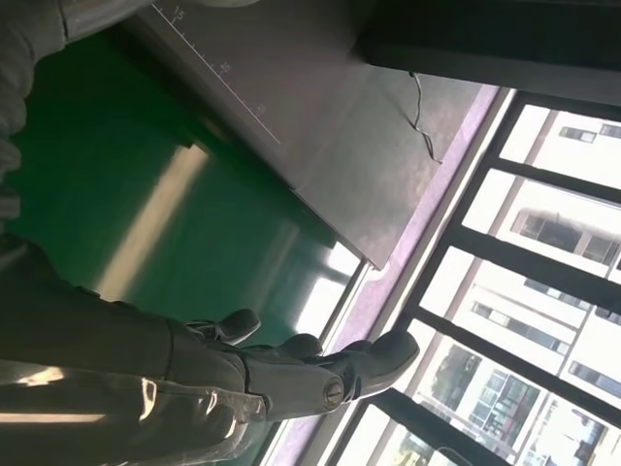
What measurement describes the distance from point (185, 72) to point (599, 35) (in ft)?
0.886

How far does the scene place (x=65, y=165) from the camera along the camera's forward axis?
320mm

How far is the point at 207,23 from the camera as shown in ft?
0.899

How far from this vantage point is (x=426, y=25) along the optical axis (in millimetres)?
340

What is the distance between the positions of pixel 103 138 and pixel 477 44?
29.9 centimetres

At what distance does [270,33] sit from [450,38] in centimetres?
13.9

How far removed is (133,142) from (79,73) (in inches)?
2.63

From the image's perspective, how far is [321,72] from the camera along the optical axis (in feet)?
1.237

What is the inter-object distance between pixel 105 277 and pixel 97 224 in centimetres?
5.3

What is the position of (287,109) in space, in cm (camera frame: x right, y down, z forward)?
(-2.0, -10.7, 36.2)

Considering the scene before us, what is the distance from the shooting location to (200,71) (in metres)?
0.286

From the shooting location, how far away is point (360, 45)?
15.58 inches

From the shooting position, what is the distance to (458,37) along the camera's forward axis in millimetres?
321

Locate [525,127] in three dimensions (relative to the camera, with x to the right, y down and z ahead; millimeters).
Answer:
(1325, -649, 2588)

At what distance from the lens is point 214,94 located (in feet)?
0.991

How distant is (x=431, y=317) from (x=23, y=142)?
231.0 cm

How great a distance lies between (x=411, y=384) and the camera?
89.22 inches

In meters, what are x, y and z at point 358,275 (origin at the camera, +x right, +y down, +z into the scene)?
(0.084, 0.074, 0.734)
